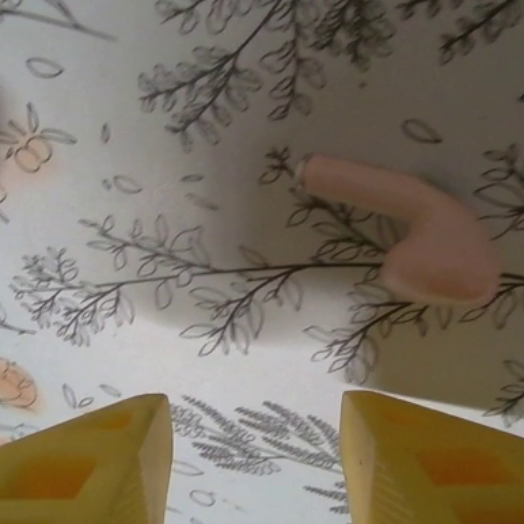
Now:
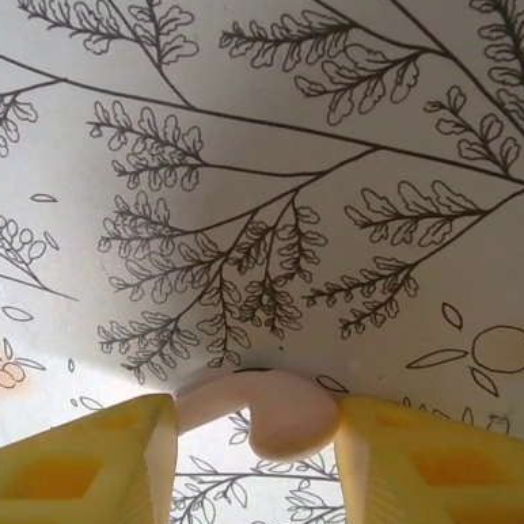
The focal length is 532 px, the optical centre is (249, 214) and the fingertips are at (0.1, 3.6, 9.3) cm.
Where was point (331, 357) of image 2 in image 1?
[425, 93]
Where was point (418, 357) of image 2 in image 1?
out of view
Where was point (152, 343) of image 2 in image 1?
[203, 92]
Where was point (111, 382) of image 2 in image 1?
[152, 153]
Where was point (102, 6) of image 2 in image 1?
out of view
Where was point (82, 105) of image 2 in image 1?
out of view
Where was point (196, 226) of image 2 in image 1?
out of view
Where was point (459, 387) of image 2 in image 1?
out of view
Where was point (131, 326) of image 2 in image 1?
[179, 70]
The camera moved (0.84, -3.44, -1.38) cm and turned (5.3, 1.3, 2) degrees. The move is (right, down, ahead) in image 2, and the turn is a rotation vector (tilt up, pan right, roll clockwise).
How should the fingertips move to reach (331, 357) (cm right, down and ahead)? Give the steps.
Same point in image 1: (425, 93)
Lens distortion: small
With the camera's turn undone = (425, 93) rotated by (-5.3, -1.3, -2) degrees = (405, 139)
Shift in y = 139 - 357 = -218 px
Pixels from centre = 139 - 214 = -75 px
Depth = (focal length * move down - pixels from centre * move ahead) / shift = (532 * (-3.44) - (-75) * (-1.38)) / (-218) = (-1830.08 - 103.5) / (-218) = -1933.58 / (-218) = 8.9 cm
Right of the camera = (x - centre x) * depth / focal length = (331 - 249) * 8.9 / 532 = 1.4 cm
Down from the camera = (y - centre y) * depth / focal length = (357 - 214) * 8.9 / 532 = 2.4 cm
From the fingertips = (right, down, depth) - fingertips = (1.4, 2.4, 8.9) - (0.1, 3.6, 9.3) = (1.3, -1.2, -0.4) cm
Is that point where the fingertips would close? maybe
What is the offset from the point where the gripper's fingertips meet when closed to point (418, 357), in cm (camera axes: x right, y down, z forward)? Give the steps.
Same point in image 1: out of view, so can't triangulate
Depth ≈ 8.4 cm
Right of the camera = (x - centre x) * depth / focal length = (418 - 249) * 8.4 / 532 = 2.7 cm
Down from the camera = (y - centre y) * depth / focal length = (357 - 214) * 8.4 / 532 = 2.3 cm
From the fingertips = (right, down, depth) - fingertips = (2.7, 2.3, 8.4) - (0.1, 3.6, 9.3) = (2.6, -1.3, -0.9) cm
Is that point where the fingertips would close? maybe
